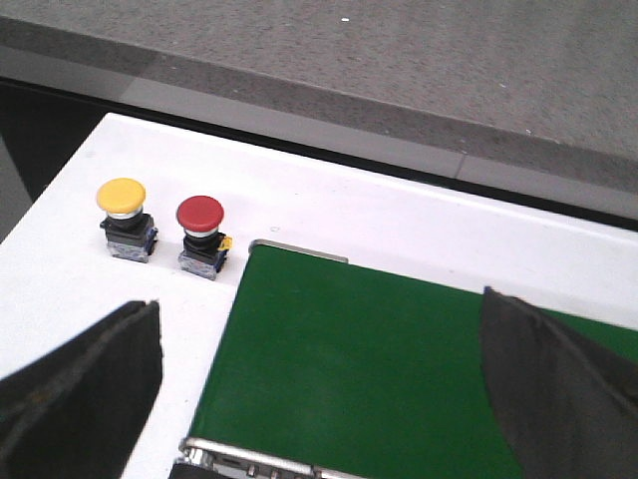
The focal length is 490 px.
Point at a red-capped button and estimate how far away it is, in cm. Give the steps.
Position in the image: (200, 214)
Edge pixels: (176, 214), (223, 214)
Size in the image = 223 - 176 = 47 px
Physical size ~ 3.7 cm
Depth = focal length * physical size / size in the image = 490 * 3.7 / 47 = 38.6 cm
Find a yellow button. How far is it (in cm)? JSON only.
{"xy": [121, 195], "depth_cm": 40.1}
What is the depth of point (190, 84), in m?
0.529
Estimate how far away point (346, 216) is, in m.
0.516
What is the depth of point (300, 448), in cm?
29.9
